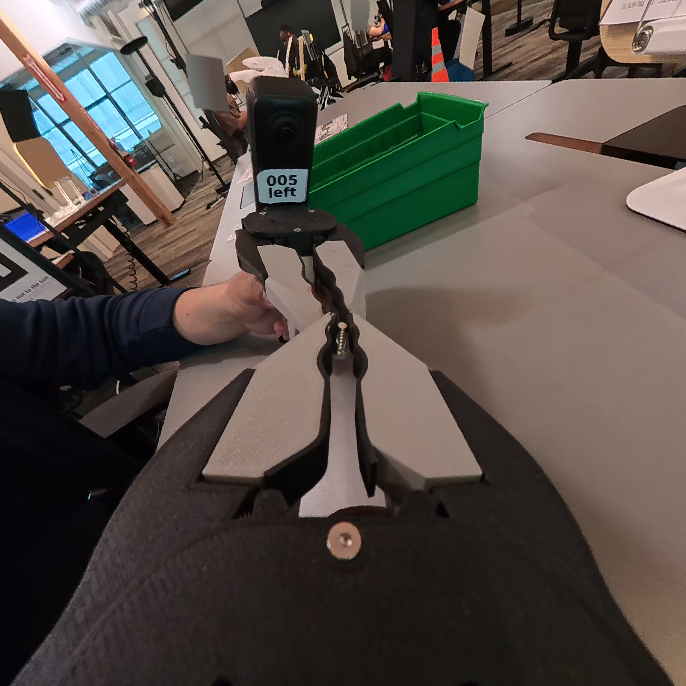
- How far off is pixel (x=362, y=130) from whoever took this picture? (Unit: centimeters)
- 45.9cm
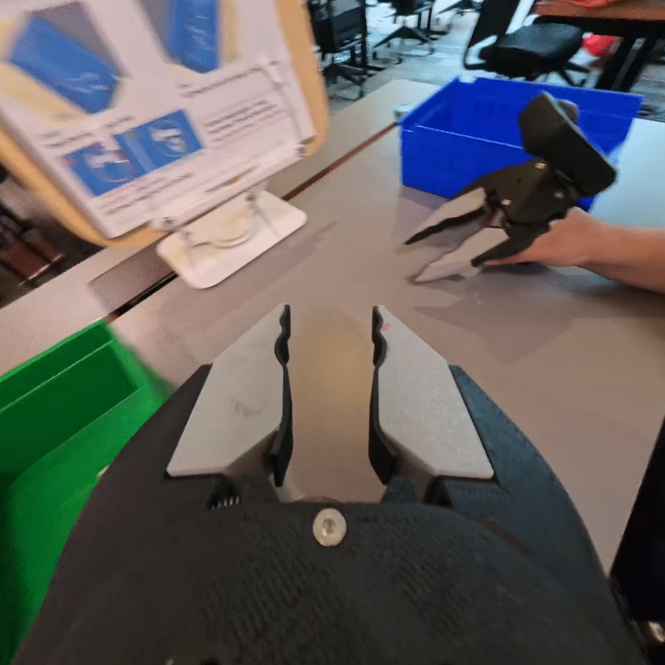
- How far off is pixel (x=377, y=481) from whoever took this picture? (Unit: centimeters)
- 26.5cm
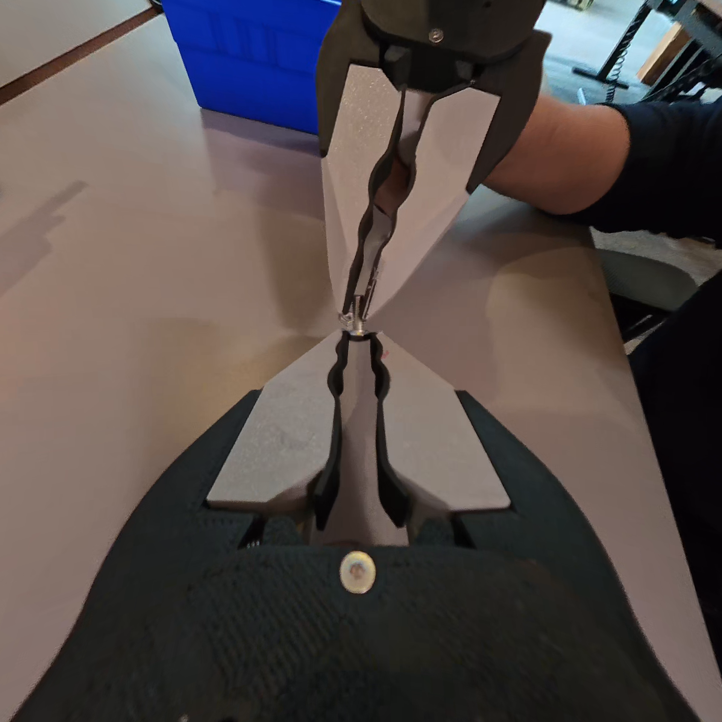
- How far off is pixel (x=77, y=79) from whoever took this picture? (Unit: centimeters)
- 31.2cm
